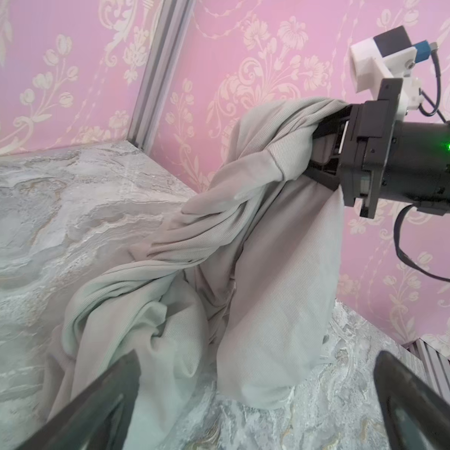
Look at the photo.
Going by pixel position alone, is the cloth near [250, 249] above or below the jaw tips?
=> above
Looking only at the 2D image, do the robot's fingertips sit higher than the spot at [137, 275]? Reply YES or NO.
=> NO
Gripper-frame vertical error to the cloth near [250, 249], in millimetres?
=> 34 mm down
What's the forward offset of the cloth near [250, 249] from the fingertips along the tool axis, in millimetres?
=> 129 mm
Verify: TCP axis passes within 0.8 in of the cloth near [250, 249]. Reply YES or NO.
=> NO
